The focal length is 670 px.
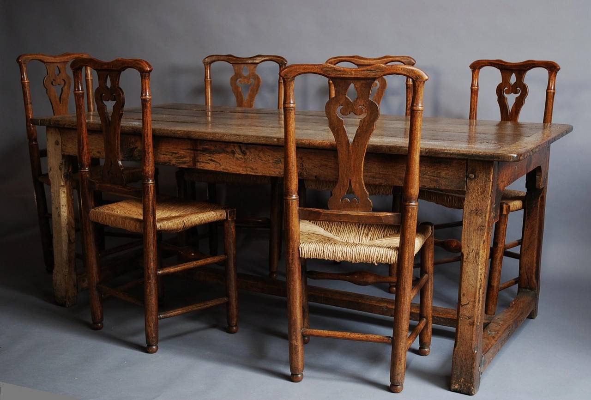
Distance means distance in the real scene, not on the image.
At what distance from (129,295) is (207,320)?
0.44 meters

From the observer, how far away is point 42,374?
8.29ft

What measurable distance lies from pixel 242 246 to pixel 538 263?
1.90 meters

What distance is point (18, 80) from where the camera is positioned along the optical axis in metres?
5.25

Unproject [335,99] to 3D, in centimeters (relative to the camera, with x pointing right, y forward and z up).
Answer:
(13, 220, 33)

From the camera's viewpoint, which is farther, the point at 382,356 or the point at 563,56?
the point at 563,56

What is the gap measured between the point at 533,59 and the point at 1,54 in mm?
3979

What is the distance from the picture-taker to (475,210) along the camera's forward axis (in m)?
2.27

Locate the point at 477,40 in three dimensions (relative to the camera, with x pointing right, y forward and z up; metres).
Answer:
(1.02, 3.73, 0.89)

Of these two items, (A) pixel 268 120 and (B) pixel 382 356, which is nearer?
(B) pixel 382 356

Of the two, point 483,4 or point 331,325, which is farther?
point 483,4

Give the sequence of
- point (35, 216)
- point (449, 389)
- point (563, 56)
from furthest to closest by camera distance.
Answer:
1. point (35, 216)
2. point (563, 56)
3. point (449, 389)

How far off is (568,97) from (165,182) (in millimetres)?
2731

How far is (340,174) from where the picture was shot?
7.41ft

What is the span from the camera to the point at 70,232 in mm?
3203

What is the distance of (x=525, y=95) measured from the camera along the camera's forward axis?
343 centimetres

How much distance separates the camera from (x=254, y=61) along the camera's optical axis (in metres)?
4.08

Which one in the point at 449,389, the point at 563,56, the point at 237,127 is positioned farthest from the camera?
the point at 563,56

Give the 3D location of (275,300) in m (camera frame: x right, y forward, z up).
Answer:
(-0.10, 3.35, -0.50)

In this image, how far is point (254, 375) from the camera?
2.53 meters

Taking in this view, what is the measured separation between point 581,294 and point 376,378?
1466 millimetres

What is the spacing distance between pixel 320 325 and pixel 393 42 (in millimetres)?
1826

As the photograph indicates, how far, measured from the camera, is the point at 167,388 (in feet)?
7.99
